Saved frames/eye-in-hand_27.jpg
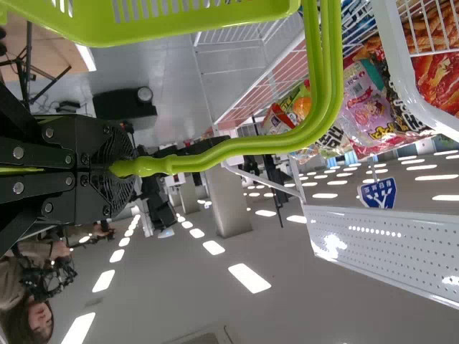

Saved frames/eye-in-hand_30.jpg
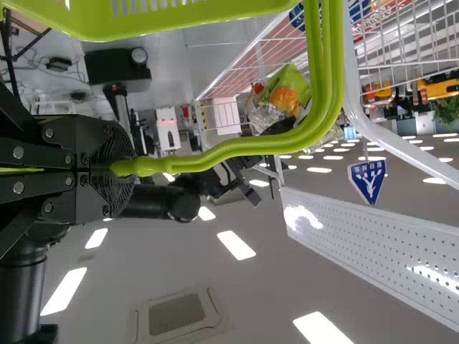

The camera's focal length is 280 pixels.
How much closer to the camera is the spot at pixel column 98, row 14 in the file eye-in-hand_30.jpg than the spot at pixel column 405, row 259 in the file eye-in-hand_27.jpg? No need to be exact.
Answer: 33 cm
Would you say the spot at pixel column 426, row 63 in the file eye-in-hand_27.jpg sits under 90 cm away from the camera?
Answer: Yes
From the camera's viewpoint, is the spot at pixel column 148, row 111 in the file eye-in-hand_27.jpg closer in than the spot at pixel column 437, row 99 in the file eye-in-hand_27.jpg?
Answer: No
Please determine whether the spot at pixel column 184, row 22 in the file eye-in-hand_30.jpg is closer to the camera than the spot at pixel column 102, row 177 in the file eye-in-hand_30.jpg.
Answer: No
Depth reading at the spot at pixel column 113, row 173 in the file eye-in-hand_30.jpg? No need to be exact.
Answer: 19 cm
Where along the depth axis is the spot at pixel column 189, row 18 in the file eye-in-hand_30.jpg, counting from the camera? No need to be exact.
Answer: 29 cm
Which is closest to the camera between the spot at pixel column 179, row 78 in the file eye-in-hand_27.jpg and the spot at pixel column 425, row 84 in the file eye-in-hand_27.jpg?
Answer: The spot at pixel column 425, row 84 in the file eye-in-hand_27.jpg
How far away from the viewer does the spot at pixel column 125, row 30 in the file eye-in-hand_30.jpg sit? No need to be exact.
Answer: 31 cm
